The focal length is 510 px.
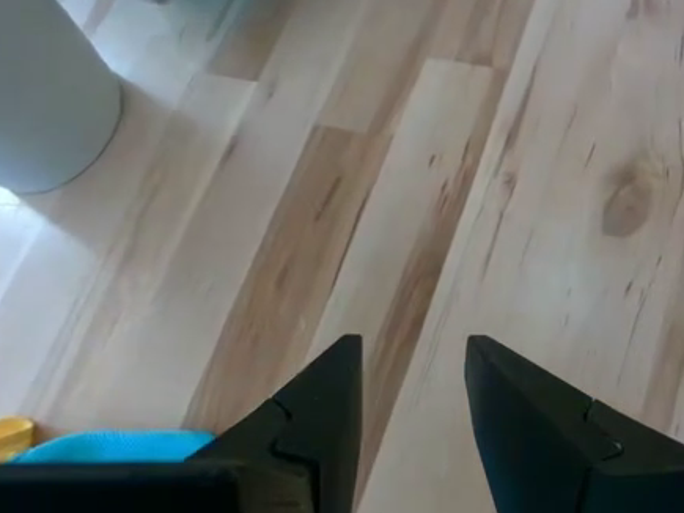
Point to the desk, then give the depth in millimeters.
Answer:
[625, 219], 201 millimeters

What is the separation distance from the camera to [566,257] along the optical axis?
0.20 meters

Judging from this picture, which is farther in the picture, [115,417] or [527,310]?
[115,417]

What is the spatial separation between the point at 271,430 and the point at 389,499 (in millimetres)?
147

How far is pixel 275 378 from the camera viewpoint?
222 mm

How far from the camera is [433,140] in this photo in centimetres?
24.1

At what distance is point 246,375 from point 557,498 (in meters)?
0.18

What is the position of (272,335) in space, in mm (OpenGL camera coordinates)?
(-30, -36, -229)

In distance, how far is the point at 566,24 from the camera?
0.24m

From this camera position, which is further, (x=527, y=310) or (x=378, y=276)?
(x=378, y=276)

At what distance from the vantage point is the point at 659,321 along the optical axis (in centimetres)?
18.4

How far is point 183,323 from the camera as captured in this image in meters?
0.24

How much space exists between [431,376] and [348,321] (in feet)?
0.14

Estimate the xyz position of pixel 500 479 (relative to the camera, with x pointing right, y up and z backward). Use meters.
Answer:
(0.027, -0.038, -0.084)

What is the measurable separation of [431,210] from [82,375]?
18.4 centimetres

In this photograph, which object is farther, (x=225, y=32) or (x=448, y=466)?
(x=225, y=32)

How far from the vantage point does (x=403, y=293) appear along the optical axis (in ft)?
0.72

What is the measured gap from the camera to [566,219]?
0.21 meters
